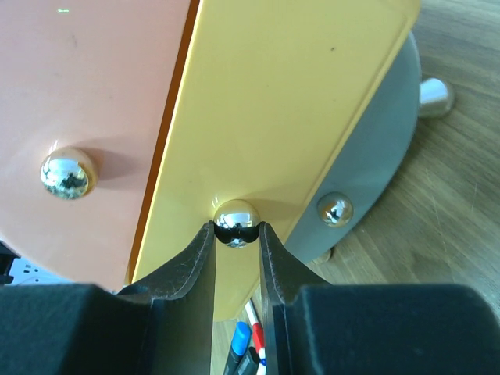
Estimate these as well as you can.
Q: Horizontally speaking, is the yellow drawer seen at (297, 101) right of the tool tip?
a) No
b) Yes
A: b)
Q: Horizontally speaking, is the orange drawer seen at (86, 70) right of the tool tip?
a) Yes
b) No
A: b)
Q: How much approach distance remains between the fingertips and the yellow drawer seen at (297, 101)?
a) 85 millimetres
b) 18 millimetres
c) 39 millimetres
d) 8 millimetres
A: b)
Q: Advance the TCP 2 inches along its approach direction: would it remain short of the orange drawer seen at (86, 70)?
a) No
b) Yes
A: a)
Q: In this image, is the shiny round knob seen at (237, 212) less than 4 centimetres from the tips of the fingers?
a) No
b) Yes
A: b)
